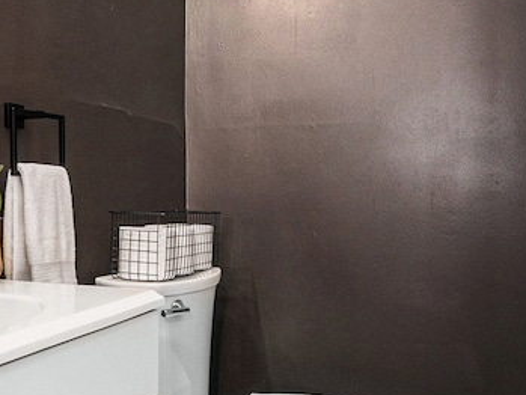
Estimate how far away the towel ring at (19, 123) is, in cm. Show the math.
Edge pixels: (14, 102), (14, 173)
Actual size ≈ 15.3 cm
Size in pixels = 173 - 102 = 71 px
Focal length ≈ 680 px
Depth = focal length * actual size / size in pixels = 680 * 15.3 / 71 = 146.5 cm
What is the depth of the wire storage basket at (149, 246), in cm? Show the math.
Edge pixels: (110, 245), (218, 245)
Actual size ≈ 26.6 cm
Size in pixels = 218 - 110 = 108 px
Depth = focal length * actual size / size in pixels = 680 * 26.6 / 108 = 167.5 cm
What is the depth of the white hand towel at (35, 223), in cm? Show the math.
Edge pixels: (40, 164), (39, 282)
Actual size ≈ 25.0 cm
Size in pixels = sqrt((40 - 39)^2 + (282 - 164)^2) = 118 px
Depth = focal length * actual size / size in pixels = 680 * 25.0 / 118 = 144.1 cm
